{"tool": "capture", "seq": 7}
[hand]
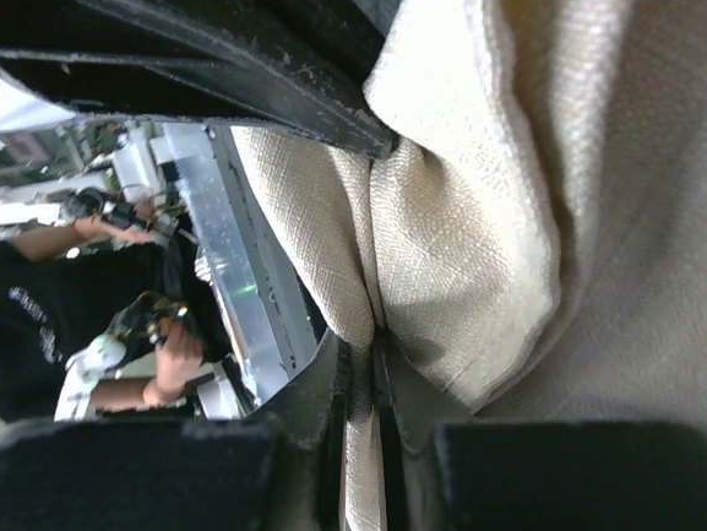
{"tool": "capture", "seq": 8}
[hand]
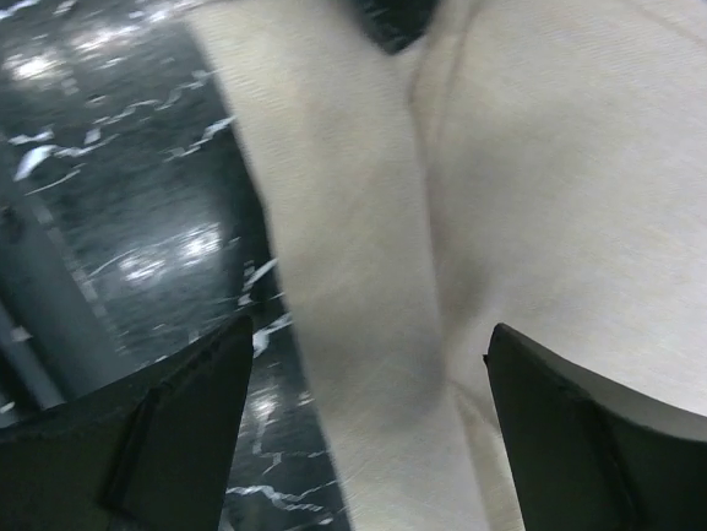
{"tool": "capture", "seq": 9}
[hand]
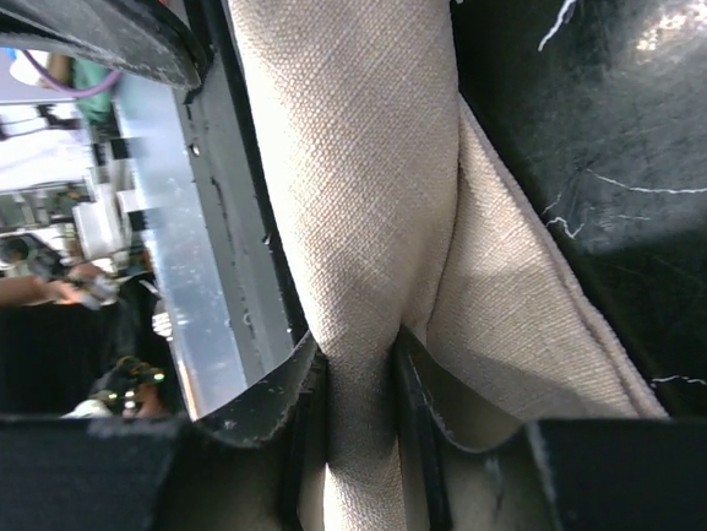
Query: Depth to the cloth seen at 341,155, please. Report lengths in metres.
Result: 0.104 meters
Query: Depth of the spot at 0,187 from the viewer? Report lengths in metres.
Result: 2.650 meters
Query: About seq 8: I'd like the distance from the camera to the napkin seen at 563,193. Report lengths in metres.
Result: 0.155 meters
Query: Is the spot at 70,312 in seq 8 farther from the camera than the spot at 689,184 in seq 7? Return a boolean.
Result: true
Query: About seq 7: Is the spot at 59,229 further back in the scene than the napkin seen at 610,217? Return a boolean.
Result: true
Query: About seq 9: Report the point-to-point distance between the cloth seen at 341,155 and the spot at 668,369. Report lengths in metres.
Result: 0.076 meters
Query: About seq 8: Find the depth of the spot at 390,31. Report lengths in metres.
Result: 0.139 meters
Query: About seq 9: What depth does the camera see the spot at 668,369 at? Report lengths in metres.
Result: 0.084 meters
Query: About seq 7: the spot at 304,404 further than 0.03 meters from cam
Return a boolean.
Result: true
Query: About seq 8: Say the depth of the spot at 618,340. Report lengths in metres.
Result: 0.172 meters
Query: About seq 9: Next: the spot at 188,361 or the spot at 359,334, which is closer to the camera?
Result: the spot at 359,334
